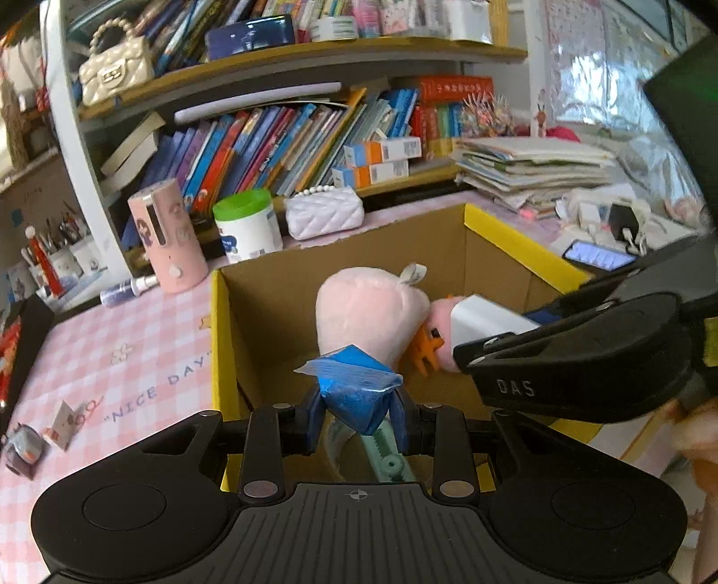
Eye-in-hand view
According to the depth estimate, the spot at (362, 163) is 23.4 inches from the camera.
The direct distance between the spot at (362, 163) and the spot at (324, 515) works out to 24.6 inches.
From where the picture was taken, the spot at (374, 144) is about 23.0 inches away.
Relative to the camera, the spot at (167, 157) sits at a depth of 19.4 inches.
